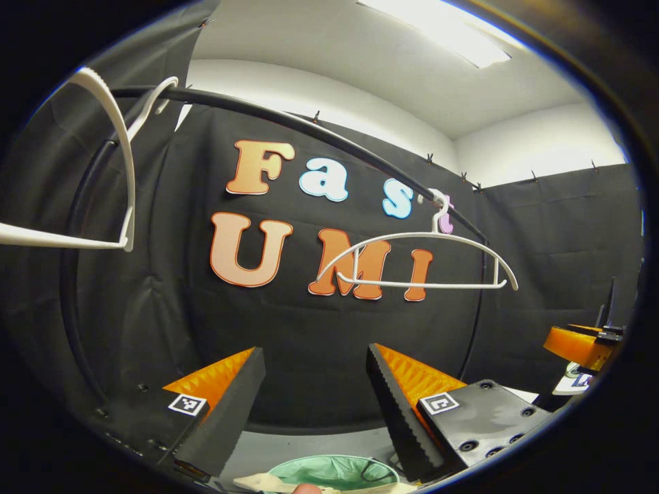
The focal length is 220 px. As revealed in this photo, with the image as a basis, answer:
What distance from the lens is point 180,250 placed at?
737 mm

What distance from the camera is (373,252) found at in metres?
0.985

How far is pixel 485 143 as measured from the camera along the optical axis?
1776 mm

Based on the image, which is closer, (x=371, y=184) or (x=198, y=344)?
(x=198, y=344)

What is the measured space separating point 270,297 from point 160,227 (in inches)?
21.86

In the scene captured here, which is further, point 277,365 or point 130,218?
point 277,365

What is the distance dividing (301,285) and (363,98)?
6.603 feet

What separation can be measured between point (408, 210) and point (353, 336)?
73.2 cm

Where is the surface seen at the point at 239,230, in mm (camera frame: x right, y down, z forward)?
(-351, -73, 809)

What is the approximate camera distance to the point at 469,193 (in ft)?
4.087

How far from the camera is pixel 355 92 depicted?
5.299 feet

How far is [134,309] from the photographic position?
0.526m

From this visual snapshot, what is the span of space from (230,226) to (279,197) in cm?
24.7

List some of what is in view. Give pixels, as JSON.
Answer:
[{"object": "green laundry hamper", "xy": [329, 472]}]

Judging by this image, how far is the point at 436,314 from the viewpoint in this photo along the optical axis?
3.239 ft

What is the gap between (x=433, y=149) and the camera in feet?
6.173

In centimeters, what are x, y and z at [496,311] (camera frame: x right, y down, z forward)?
(97.0, 41.0, 94.0)

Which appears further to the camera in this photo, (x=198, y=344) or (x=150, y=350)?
(x=198, y=344)
